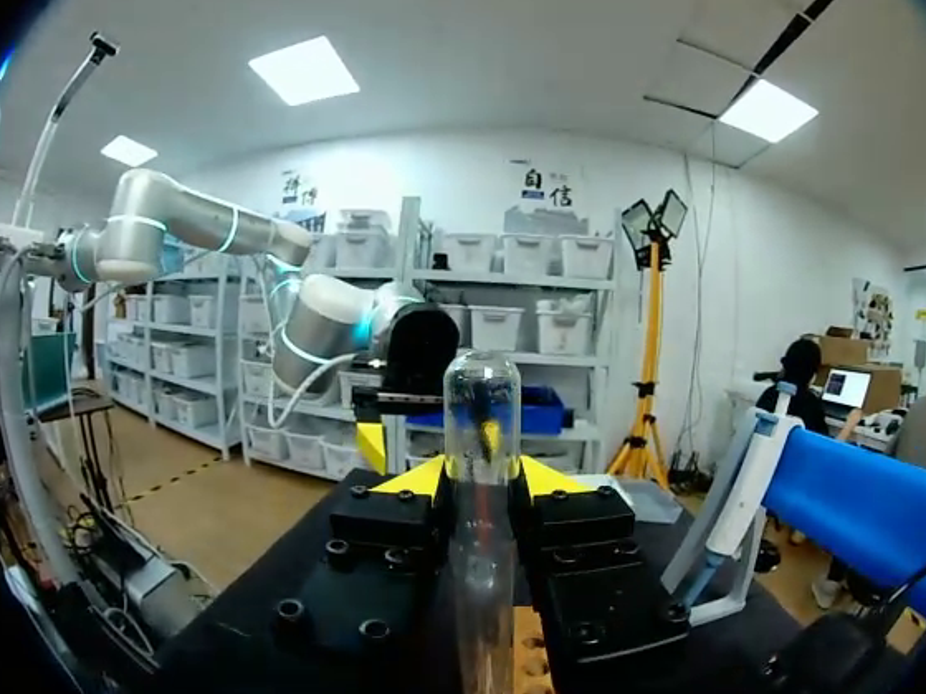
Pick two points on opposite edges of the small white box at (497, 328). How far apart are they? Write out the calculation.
Real size ≈ 24.7 cm
Opposite edges: (472, 327), (518, 330)
Apparent size = √((518 - 472)² + (330 - 327)²) = 46 px
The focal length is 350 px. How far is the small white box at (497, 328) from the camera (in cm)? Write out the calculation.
Depth = focal length × real size / apparent size = 350 × 24.7 / 46 = 187.9 cm
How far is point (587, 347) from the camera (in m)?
2.224
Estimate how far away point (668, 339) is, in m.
2.277
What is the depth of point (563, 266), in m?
1.879
